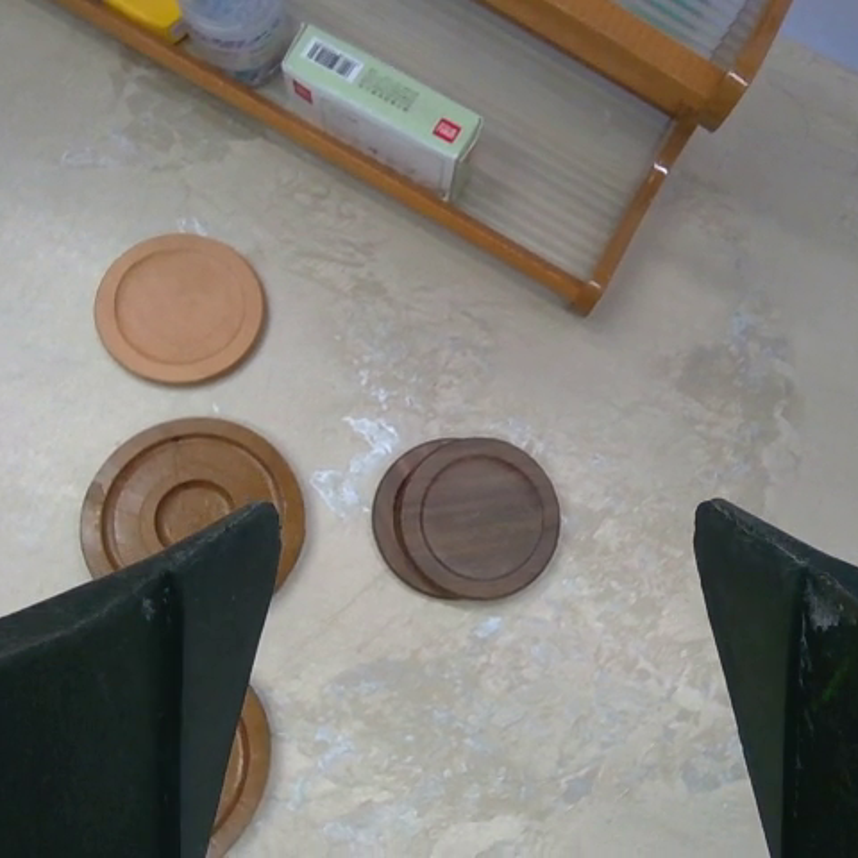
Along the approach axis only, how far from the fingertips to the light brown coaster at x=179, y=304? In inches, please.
8.7 inches.
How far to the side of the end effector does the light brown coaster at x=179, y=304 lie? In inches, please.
Left by 6.8 inches.
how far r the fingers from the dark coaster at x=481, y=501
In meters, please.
0.243 meters.
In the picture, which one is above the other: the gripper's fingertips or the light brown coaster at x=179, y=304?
The light brown coaster at x=179, y=304.
